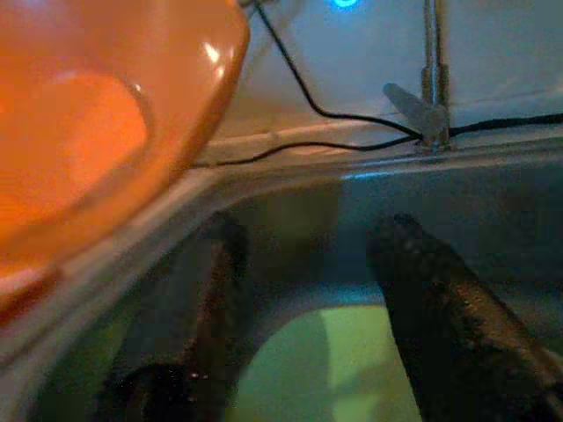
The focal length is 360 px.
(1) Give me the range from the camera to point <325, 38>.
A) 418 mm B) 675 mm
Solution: A
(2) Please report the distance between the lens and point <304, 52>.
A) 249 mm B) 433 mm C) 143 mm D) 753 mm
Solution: B
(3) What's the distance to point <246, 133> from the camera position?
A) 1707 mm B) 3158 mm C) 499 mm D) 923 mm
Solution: C
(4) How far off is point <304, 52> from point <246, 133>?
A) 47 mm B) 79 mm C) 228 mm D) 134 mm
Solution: D
